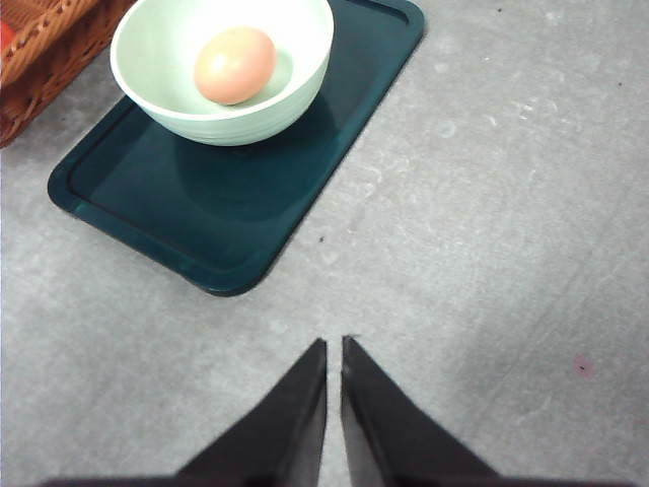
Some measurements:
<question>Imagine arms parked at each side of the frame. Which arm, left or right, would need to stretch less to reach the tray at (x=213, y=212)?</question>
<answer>left</answer>
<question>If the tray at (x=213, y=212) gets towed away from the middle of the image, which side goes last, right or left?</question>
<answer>right</answer>
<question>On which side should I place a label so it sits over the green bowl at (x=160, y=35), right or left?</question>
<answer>left</answer>
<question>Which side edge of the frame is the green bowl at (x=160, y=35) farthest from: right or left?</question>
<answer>right</answer>
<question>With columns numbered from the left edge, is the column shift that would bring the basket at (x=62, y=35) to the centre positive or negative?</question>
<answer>positive</answer>
